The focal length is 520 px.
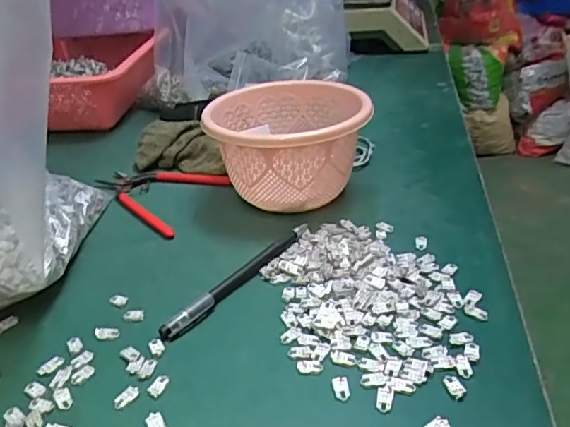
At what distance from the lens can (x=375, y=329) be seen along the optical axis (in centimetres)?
34.1

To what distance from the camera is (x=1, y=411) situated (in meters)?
0.299

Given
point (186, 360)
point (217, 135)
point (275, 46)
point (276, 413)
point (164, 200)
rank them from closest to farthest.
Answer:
point (276, 413) → point (186, 360) → point (217, 135) → point (164, 200) → point (275, 46)

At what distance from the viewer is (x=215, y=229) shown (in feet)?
1.556

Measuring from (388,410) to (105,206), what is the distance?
34.2cm

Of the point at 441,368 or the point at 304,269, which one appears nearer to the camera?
the point at 441,368

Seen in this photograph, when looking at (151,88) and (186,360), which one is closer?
(186,360)

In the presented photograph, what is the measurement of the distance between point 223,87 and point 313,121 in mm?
244

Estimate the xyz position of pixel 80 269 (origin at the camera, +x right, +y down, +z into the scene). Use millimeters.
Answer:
(-166, 46, 422)

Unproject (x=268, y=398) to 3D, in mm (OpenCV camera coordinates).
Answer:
(-9, 106, 299)

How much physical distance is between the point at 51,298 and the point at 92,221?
10.2cm

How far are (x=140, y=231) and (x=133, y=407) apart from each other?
0.203 metres

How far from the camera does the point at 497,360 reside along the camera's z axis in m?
0.312

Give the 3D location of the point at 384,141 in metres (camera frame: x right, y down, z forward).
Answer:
(0.117, -0.085, 0.615)

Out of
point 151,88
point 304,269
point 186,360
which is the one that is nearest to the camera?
point 186,360

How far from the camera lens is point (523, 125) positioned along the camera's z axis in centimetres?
224.7

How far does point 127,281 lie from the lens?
1.310 feet

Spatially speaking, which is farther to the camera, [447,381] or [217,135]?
[217,135]

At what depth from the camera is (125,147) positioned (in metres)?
0.684

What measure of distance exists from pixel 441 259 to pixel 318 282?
97 mm

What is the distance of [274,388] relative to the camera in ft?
1.005

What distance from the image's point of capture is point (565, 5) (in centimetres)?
229.7

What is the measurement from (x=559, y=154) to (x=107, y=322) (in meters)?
2.359
